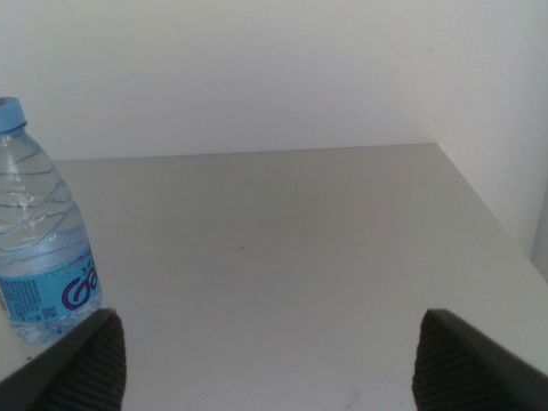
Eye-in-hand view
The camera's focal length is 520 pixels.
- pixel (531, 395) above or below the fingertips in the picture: Below.
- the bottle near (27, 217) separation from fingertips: 234 mm.
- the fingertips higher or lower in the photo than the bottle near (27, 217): Lower.
